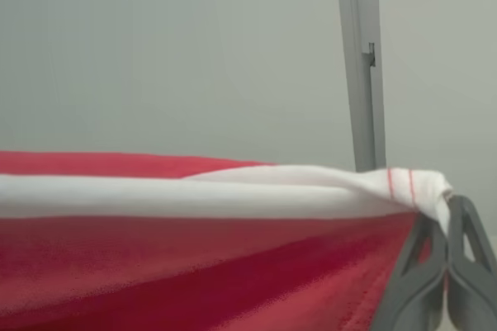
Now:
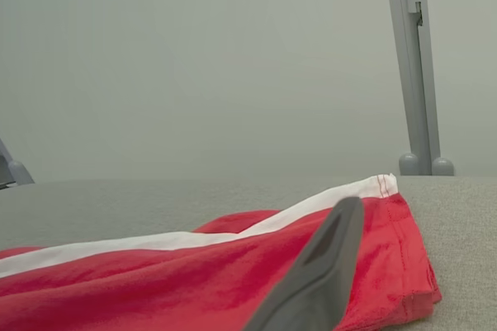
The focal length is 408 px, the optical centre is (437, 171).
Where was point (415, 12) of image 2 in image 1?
[368, 53]
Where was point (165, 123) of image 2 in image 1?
[95, 145]
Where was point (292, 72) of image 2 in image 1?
[237, 102]
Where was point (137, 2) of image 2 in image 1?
[73, 18]
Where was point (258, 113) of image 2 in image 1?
[198, 142]
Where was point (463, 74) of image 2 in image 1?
[414, 118]
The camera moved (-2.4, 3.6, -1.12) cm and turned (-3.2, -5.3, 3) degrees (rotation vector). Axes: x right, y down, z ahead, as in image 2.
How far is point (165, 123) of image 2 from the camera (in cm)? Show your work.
Same point in image 1: (95, 145)
Lens distortion: too large to triangulate
Estimated depth ≈ 80.9 cm
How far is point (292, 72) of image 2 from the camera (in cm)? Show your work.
Same point in image 1: (237, 102)
Lens distortion: small
Corrected for the turn = (237, 102) rotated by (3.2, 5.3, -3) degrees = (276, 91)
Disparity in y = 91 - 72 = 19 px
Pixels from centre = 91 - 171 = -80 px
Depth = (focal length * move down - pixels from centre * move ahead) / disparity = (408 * 3.6 - (-80) * (-1.12)) / 19 = (1468.8 - 89.6) / 19 = 1379.2 / 19 = 72.6 cm
